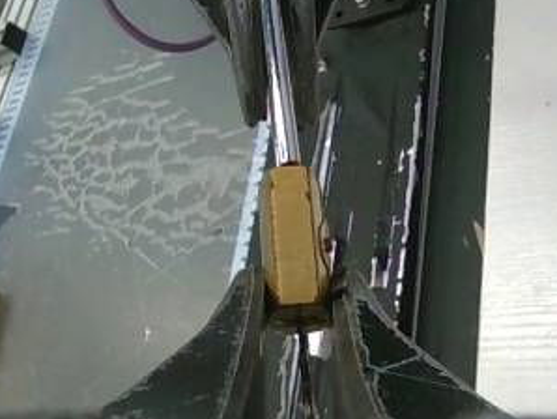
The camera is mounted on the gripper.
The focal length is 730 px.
The camera depth at point (419, 2) is 468 mm.
Relative to the camera, point (62, 34) sits at a depth of 762 mm.
Along the camera's viewing axis, point (488, 141) is 405 mm out.
